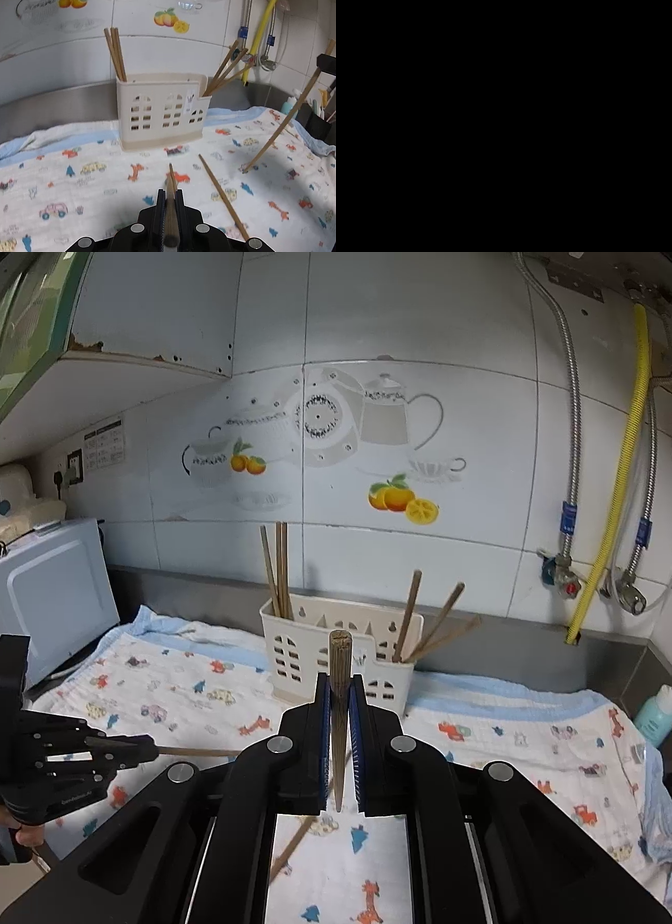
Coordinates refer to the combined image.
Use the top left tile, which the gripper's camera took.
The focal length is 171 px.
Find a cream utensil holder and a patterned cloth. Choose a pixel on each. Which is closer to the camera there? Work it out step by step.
Cream utensil holder: at (163, 113), depth ≈ 31.4 cm
Patterned cloth: at (58, 188), depth ≈ 24.0 cm
Compare the depths: 24.0 < 31.4
Closer to the camera: patterned cloth
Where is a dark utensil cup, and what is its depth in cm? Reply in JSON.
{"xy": [315, 122], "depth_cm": 45.6}
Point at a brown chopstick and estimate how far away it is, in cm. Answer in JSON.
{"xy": [170, 207], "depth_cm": 12.0}
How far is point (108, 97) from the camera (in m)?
0.364
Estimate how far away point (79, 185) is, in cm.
25.3
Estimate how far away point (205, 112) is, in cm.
37.0
